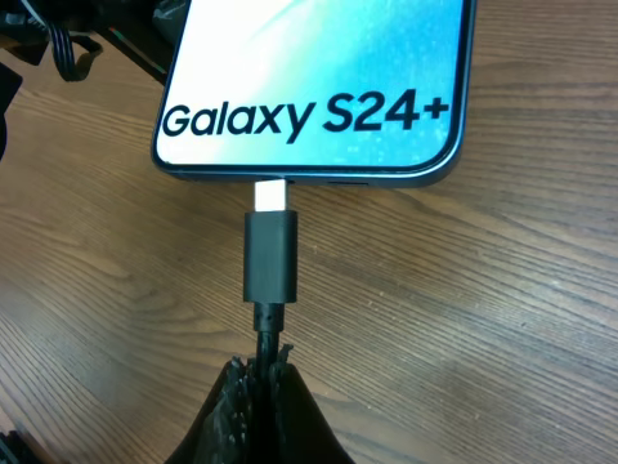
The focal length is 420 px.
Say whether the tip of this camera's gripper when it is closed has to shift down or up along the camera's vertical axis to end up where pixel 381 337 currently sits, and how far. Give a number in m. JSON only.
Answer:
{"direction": "down", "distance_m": 0.042}

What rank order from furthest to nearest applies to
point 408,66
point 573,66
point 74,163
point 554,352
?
point 74,163 > point 573,66 > point 554,352 > point 408,66

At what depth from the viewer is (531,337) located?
0.277 meters

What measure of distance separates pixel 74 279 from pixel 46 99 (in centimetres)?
29.8

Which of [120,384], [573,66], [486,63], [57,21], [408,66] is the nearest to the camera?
[408,66]

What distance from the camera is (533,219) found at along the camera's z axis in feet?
0.969

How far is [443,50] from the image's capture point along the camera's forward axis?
87 millimetres

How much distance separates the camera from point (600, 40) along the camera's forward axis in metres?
0.314

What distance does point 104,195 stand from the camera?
465 millimetres

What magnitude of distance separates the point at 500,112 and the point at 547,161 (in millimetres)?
51

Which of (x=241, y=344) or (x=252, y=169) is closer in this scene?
(x=252, y=169)

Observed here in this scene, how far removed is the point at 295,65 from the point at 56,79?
63.2 cm

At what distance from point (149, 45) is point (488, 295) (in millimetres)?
255

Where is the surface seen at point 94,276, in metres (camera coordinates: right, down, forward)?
(-0.233, 0.048, 0.435)

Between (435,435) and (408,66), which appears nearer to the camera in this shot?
(408,66)

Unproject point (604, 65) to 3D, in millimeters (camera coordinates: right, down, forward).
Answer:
(205, -116, 308)

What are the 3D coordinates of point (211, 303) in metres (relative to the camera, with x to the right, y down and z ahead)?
(-0.088, 0.064, 0.371)

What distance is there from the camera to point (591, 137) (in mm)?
297

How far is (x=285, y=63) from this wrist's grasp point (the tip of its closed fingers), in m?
0.074

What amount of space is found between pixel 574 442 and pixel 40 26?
34.2 centimetres

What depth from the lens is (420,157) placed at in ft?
0.271

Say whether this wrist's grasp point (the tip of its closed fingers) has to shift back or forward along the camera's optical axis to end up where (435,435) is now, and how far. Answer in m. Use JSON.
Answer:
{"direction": "forward", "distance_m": 0.185}

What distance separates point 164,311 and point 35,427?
19.6 cm

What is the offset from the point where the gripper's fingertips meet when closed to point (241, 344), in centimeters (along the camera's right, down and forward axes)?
(-4.9, 6.0, 25.4)

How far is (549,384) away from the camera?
0.266m

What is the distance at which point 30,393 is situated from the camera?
0.423 metres

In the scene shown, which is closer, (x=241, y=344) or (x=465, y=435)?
(x=465, y=435)
